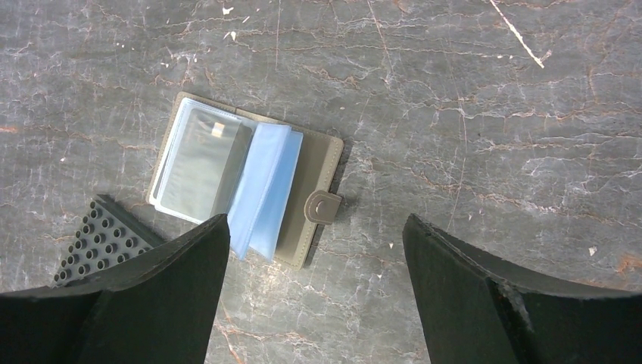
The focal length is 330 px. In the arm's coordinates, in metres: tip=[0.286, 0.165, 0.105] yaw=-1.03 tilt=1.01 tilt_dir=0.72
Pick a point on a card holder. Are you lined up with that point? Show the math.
Card holder: pixel (250, 178)
Going straight down, the gripper lands at: (354, 217)
Gap right in the picture ≈ -0.075 m
Gap up in the picture ≈ 0.029 m
Picture right, in the arm's axes = (cos(yaw), sin(yaw)) = (cos(-1.03), sin(-1.03)) = (0.515, -0.857)
Picture up, in the arm's axes = (-sin(yaw), cos(yaw)) = (0.857, 0.515)
Move = gap right × picture right + gap up × picture up = -0.075 × (0.515, -0.857) + 0.029 × (0.857, 0.515) = (-0.014, 0.079) m
Target = tip + move = (0.286, 0.165) + (-0.014, 0.079) = (0.272, 0.244) m
Distance to move = √((-0.014)² + 0.079²) = 0.080 m
Lined up (within 0.02 m)? 0.080 ≥ 0.02, so no
